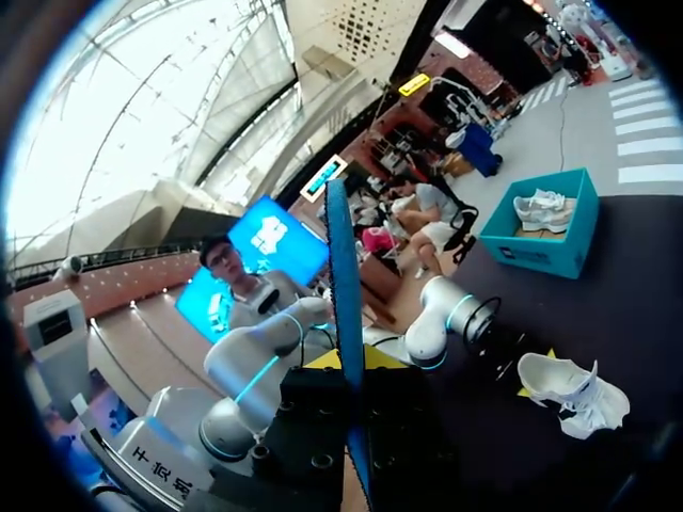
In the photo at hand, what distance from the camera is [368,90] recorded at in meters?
5.409

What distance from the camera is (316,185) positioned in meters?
6.771

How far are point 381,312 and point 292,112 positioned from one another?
18.838 feet

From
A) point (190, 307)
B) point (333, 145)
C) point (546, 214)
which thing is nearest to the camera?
point (546, 214)

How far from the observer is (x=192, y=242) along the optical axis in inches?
178.54

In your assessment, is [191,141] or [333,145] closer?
[191,141]

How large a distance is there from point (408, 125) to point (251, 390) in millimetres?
7229

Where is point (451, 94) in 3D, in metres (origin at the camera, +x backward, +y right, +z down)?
(-3.870, 2.265, -3.991)

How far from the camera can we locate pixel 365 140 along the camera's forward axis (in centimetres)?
631.2

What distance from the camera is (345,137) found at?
6.438 m

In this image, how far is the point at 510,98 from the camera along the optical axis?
12.150 feet

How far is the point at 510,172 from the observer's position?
2.529 meters

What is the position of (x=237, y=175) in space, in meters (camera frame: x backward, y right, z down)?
(-5.218, -3.261, -2.386)

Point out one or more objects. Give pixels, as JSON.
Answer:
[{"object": "insole", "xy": [344, 299]}, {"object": "shoe", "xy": [570, 395]}]

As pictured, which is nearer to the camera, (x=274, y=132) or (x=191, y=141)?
(x=191, y=141)

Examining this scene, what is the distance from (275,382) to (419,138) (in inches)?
272.97

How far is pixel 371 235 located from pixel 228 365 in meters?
3.335

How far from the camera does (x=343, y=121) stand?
6.045 metres
